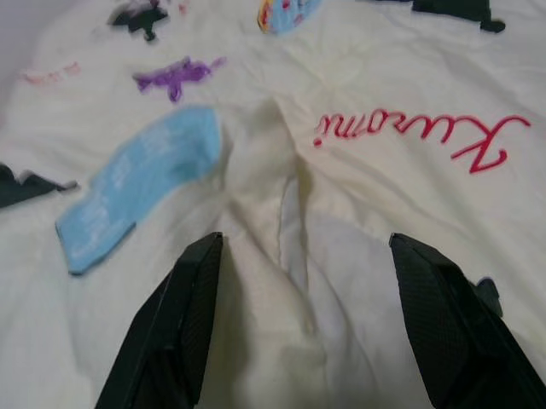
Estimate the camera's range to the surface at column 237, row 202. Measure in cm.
Approx. 13.2 cm
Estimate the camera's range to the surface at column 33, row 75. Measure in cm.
Approx. 55.6 cm
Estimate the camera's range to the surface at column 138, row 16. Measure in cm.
Approx. 58.1 cm
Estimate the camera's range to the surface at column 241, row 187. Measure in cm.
Approx. 13.5 cm
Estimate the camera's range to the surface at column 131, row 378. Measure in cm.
Approx. 6.3 cm
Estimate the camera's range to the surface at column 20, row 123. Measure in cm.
Approx. 45.6 cm
